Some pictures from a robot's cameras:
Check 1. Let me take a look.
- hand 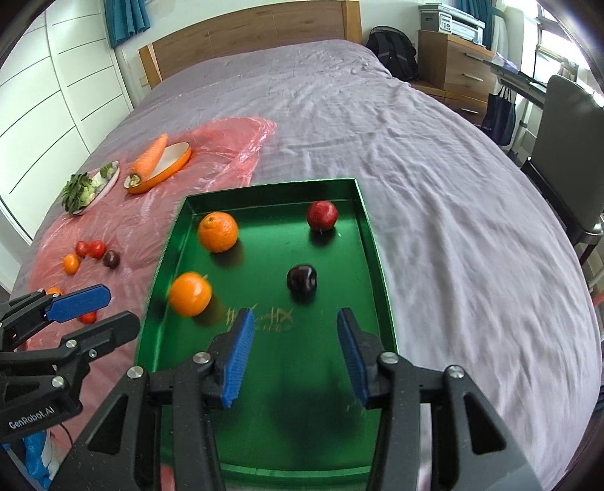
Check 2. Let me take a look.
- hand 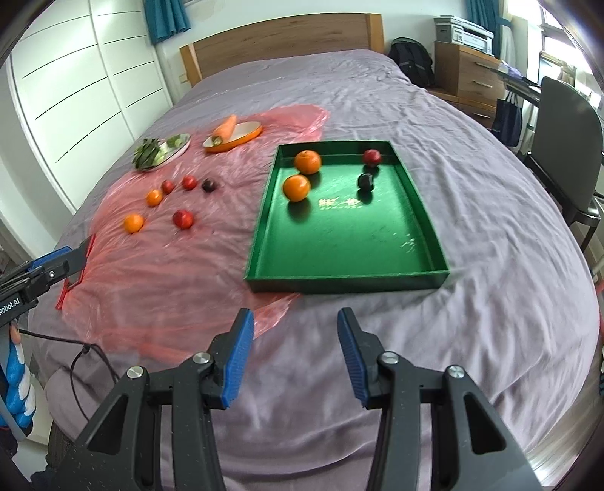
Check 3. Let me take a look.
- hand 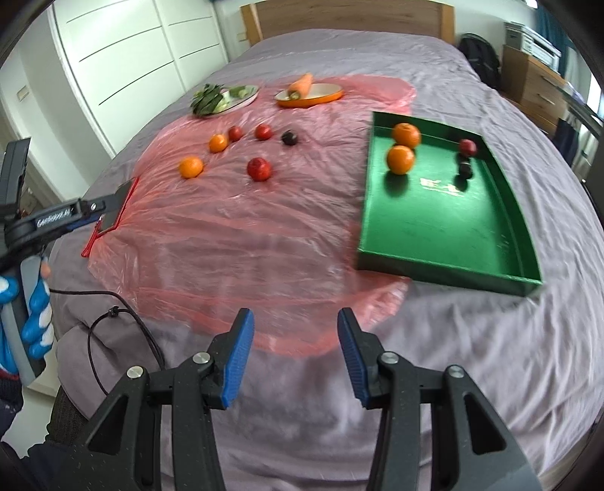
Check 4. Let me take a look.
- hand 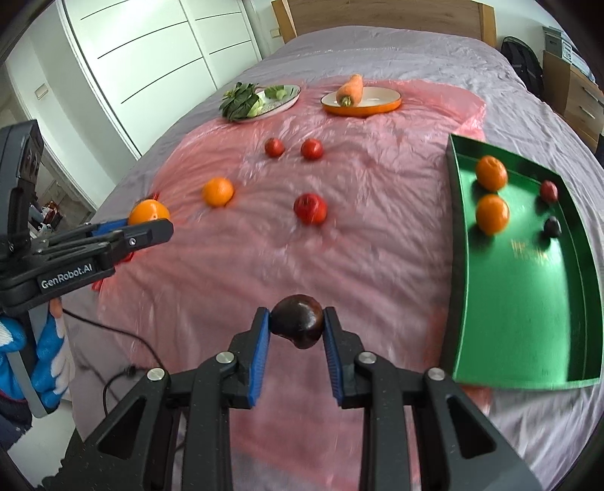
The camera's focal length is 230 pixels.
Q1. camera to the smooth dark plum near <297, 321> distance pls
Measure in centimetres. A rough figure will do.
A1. Around 11 centimeters.

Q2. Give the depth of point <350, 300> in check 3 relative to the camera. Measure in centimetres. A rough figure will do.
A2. 19 centimeters, roughly.

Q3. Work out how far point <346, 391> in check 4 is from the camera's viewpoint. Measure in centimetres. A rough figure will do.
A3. That's 7 centimeters.

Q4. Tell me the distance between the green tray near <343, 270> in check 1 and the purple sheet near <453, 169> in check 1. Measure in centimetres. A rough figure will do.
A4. About 26 centimeters.

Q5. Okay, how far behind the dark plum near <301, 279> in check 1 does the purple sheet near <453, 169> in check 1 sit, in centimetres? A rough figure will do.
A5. Estimated 9 centimeters.

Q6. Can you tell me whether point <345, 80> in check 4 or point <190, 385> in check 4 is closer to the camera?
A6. Point <190, 385> in check 4 is closest.

